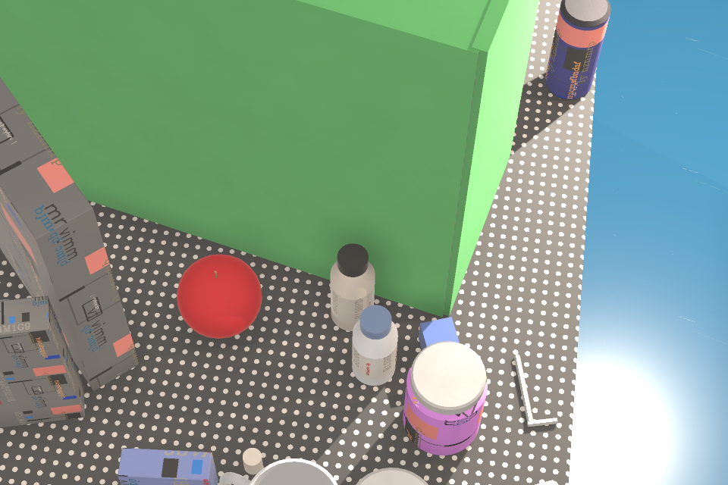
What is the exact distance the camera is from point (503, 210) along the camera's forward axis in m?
1.44

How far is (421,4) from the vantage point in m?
1.03

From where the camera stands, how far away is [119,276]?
138.6 cm

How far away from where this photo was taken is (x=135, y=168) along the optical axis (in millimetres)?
1338

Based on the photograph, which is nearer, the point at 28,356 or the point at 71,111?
the point at 28,356

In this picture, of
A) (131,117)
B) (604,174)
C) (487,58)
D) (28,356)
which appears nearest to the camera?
(487,58)

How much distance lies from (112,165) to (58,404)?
0.25 meters

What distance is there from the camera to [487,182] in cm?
132.1

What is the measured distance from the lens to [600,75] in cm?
231.1

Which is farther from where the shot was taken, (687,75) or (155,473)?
(687,75)

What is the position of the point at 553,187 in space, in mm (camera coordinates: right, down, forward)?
(206, -60, 1450)

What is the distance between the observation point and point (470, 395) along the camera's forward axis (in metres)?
1.20

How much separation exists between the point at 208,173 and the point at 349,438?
29.1 cm

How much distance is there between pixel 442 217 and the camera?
47.60 inches

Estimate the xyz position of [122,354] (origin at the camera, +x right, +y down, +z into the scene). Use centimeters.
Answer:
(-23.5, 10.9, 129.8)

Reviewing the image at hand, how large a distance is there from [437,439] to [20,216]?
1.435ft

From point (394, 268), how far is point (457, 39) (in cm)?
36.0
